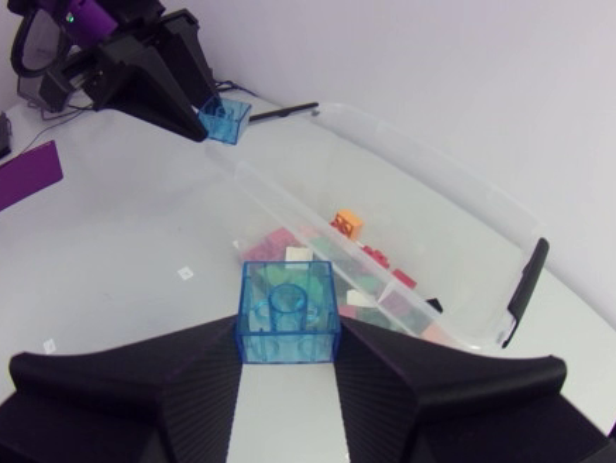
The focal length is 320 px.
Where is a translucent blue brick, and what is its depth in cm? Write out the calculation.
Pixel: (288, 319)
Edge pixels: (238, 312), (336, 312)
Size in pixels = 336 - 238 = 98 px
Actual size ≈ 3.2 cm
Distance from the camera = focal length × actual size / size in pixels = 320 × 3.2 / 98 = 10.4 cm
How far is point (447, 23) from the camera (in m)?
0.410
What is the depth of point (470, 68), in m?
0.426
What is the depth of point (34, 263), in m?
0.357
